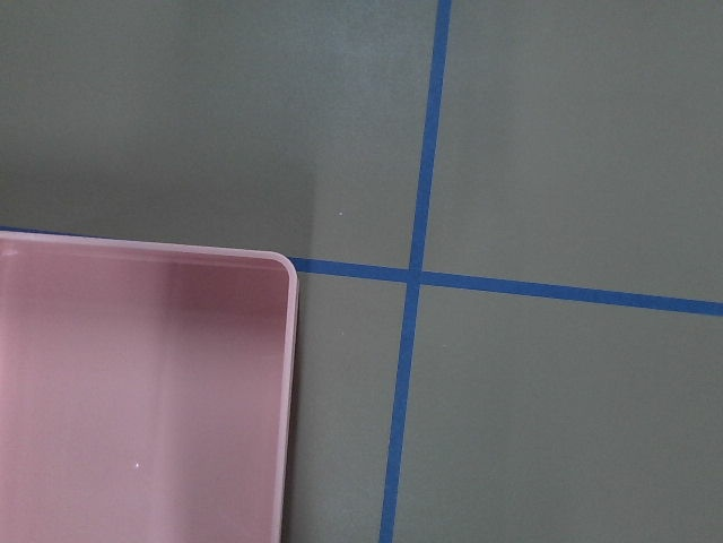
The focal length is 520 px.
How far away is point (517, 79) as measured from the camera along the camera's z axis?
15.54 inches

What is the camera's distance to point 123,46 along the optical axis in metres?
0.39

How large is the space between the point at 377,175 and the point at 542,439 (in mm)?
235

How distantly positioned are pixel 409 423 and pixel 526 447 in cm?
9.1

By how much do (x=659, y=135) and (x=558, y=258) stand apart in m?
0.12

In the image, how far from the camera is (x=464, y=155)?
39.4 centimetres

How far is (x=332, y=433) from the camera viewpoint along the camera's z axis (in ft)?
1.29

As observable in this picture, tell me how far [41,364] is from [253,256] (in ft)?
0.71

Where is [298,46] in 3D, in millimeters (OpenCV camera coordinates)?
(-48, -167, 393)

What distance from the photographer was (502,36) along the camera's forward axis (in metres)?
0.40

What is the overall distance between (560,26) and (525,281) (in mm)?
195

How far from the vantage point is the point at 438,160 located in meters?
0.39

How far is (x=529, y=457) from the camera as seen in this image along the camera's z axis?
1.295 feet

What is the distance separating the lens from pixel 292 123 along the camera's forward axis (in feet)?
1.29

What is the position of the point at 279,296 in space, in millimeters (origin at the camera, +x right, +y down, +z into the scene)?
(-62, 20, 389)

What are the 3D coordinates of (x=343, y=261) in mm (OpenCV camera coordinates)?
(-14, -6, 393)

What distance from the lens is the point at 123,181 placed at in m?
0.39

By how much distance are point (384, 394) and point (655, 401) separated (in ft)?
0.68
